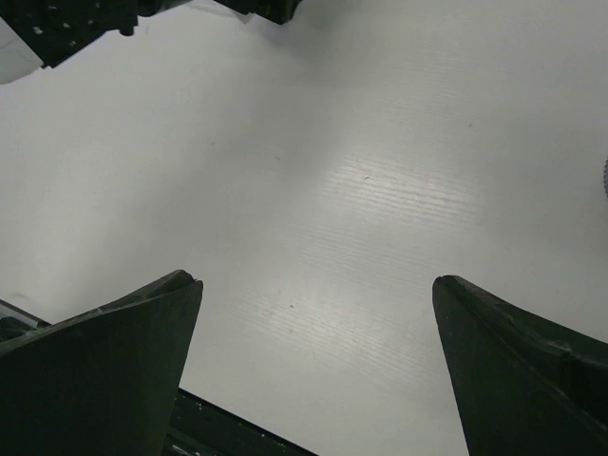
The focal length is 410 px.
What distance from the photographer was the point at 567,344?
0.078 m

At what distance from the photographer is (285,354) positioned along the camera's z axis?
464mm

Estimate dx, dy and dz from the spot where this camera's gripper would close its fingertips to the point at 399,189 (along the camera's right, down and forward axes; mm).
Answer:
(96, -58, 276)

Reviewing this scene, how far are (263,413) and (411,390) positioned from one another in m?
0.172

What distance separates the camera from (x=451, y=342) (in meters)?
0.126

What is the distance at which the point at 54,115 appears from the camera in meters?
0.610

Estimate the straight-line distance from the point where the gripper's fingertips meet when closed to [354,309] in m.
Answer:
0.300

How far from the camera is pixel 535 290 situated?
0.376 meters

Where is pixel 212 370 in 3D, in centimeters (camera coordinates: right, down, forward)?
(-10.9, 17.0, 49.6)

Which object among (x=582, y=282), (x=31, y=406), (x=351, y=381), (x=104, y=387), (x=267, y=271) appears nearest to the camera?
(x=31, y=406)

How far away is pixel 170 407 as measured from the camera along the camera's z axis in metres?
0.122

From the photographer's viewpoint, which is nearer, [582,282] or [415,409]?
[582,282]

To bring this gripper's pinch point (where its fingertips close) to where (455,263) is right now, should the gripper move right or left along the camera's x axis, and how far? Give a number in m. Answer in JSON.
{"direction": "right", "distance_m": 0.147}

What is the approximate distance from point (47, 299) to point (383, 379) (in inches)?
19.15

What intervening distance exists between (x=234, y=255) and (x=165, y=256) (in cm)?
9.9

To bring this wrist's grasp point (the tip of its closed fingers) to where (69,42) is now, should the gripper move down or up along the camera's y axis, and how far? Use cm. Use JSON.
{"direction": "up", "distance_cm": 13.7}

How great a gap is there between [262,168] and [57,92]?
1.185ft

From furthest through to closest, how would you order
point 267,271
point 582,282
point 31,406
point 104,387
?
point 267,271 > point 582,282 > point 104,387 > point 31,406

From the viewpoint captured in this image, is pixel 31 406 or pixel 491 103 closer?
pixel 31 406

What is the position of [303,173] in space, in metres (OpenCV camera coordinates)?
(0.000, -0.062, 0.465)

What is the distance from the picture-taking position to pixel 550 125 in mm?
377

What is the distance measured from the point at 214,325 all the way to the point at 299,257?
13.8 cm

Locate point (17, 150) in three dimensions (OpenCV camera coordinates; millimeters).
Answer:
(-435, -118, 636)

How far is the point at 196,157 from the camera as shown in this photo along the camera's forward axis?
518 mm

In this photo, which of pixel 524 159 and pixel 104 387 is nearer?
pixel 104 387

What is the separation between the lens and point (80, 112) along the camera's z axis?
59.2cm

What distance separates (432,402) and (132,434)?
14.62 inches
